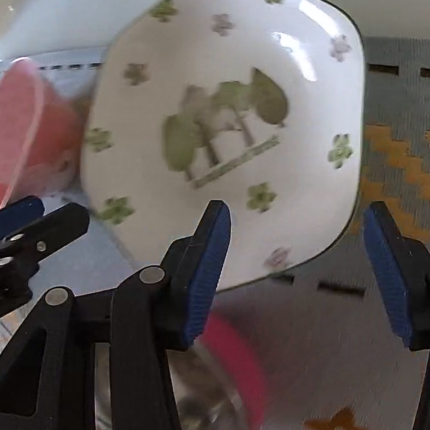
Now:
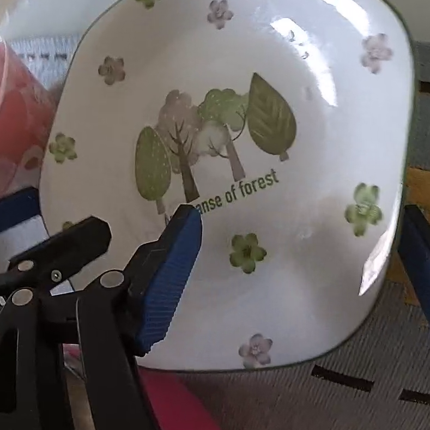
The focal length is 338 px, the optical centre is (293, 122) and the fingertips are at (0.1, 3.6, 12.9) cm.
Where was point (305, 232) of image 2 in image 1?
[300, 174]
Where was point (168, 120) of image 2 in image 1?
[189, 108]
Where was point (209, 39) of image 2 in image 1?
[216, 44]
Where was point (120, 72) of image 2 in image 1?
[143, 74]
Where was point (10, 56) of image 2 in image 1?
[35, 72]
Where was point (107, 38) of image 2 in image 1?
[129, 49]
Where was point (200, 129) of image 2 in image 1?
[216, 112]
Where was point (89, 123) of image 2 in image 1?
[120, 117]
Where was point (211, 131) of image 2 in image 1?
[225, 112]
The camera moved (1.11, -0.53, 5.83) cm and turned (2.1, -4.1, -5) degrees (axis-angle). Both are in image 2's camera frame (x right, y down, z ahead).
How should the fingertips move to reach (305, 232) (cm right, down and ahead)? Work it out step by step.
In image 1: (300, 174)
Lens distortion: too large to triangulate
Depth ≈ 11.7 cm
Right of the camera = (x - centre x) · depth / focal length = (305 - 293) · 11.7 / 338 = 0.4 cm
Down from the camera = (y - centre y) · depth / focal length = (232 - 122) · 11.7 / 338 = 3.8 cm
From the fingertips = (right, down, depth) - fingertips = (0.4, 3.8, 11.7) - (0.1, 3.6, 12.9) = (0.3, 0.2, -1.2) cm
Would closing now pinch that exact spot? yes
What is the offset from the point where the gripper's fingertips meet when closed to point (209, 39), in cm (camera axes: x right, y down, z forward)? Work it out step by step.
In image 1: (216, 44)
Lens distortion: small
Without the rotation = (216, 44) rotated by (-2.1, 4.1, 5) degrees = (248, 53)
Disparity in x = 248 - 209 = 39 px
Pixels from centre = 248 - 293 = -45 px
Depth = (focal length · move right - pixels from centre · move ahead) / disparity = (338 · 1.11 - (-45) · 5.83) / 39 = (375.18 - (-262.35)) / 39 = 637.53 / 39 = 16.3 cm
Right of the camera ≈ -4.2 cm
Down from the camera ≈ -4.2 cm
From the fingertips = (right, down, depth) - fingertips = (-4.2, -4.2, 16.3) - (0.1, 3.6, 12.9) = (-4.3, -7.8, 3.4) cm
Would closing now pinch that exact spot? no
